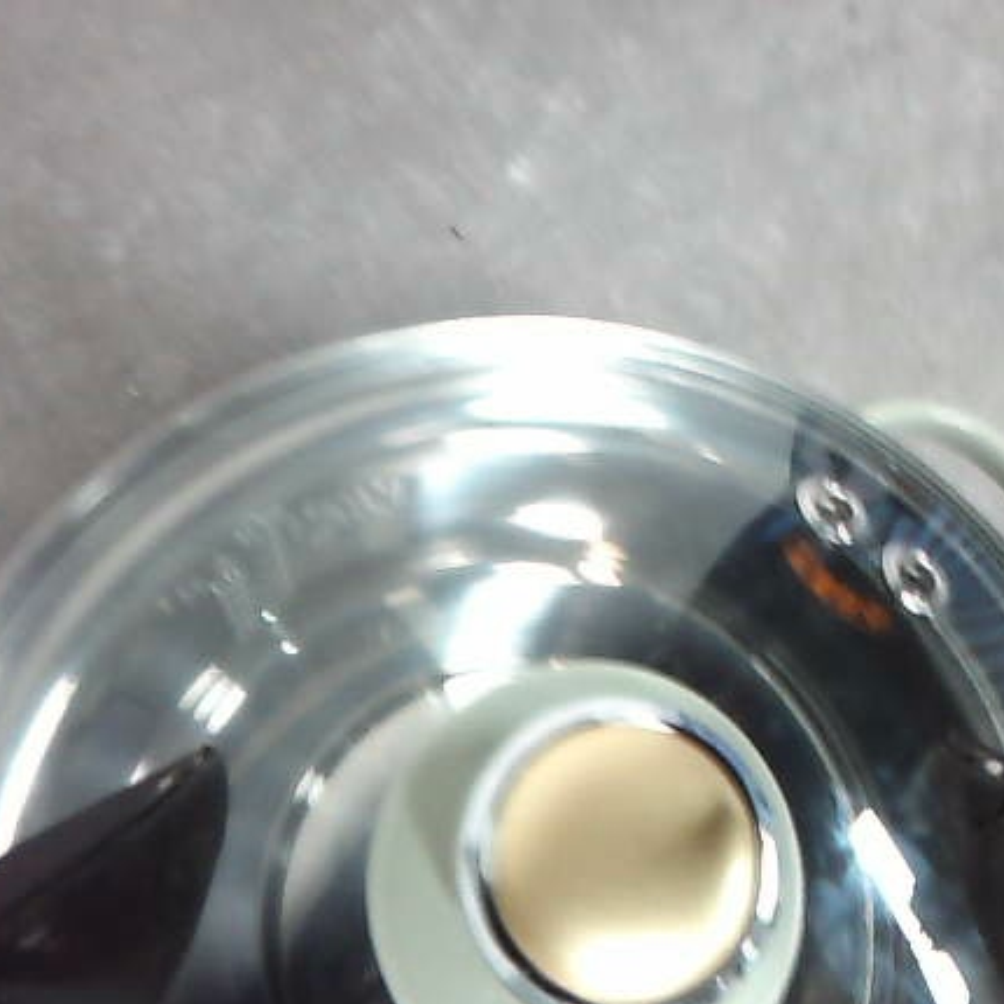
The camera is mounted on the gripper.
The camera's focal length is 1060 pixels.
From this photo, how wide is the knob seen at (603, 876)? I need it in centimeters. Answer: 3.9 cm
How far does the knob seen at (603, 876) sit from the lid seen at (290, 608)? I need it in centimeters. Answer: 13.0 cm
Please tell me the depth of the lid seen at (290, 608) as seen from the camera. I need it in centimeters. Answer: 25.2 cm
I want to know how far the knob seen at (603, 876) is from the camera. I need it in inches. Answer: 5.9 in
